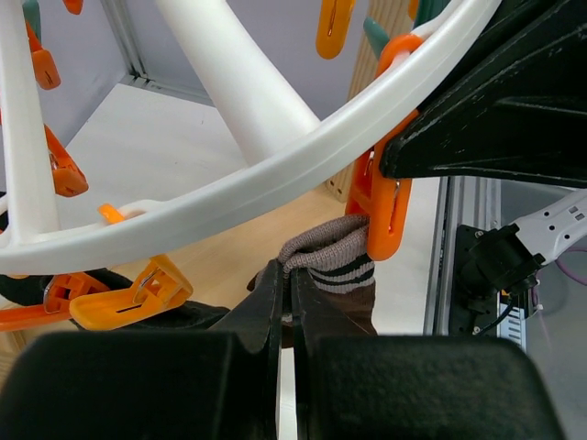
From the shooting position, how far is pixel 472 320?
1.809 feet

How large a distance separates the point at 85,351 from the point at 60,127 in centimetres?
78.3

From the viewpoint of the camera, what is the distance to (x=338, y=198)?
2.114 feet

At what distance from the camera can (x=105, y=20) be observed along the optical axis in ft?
2.289

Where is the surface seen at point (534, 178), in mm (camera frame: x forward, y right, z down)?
(124, 84, -16)

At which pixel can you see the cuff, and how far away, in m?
(335, 266), 0.136 m

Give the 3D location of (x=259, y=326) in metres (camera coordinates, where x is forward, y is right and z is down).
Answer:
(0.079, -0.008, 0.023)

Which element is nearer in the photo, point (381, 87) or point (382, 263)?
point (381, 87)

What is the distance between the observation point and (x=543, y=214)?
1.445ft

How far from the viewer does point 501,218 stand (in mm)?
659

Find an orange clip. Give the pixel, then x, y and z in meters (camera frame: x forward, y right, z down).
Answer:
(128,298), at (0.143, -0.067, 0.030)

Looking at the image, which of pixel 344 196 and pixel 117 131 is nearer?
pixel 344 196

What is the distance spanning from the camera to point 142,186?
642 mm

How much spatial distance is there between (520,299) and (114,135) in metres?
0.791

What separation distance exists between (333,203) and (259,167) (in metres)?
0.563

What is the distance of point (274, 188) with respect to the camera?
0.293 feet

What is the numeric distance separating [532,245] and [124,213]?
0.492 metres

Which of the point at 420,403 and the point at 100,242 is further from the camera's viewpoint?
the point at 100,242

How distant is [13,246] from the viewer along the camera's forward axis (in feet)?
0.337
